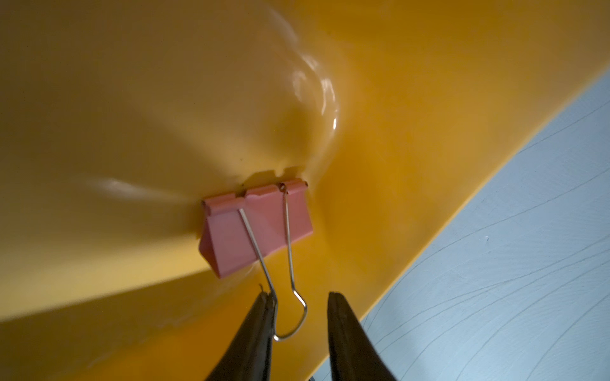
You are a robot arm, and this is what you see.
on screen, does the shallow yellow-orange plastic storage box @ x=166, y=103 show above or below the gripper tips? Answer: above
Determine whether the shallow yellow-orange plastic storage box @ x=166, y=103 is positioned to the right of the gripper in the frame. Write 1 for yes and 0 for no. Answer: 0
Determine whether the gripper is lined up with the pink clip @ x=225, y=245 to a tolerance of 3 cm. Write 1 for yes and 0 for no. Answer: 0
